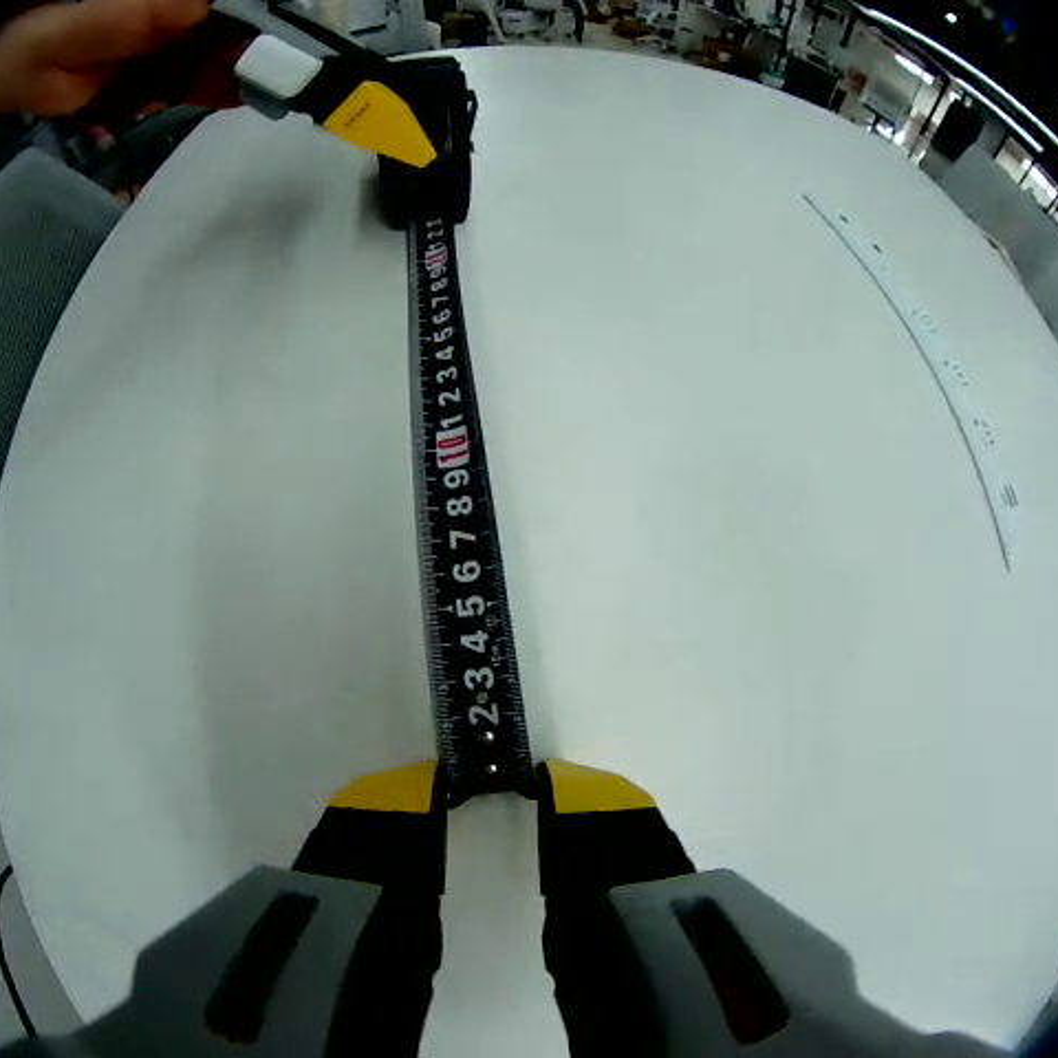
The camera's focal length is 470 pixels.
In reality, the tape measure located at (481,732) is 2.2 cm wide.
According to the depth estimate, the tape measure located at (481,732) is 11.4 cm from the camera.
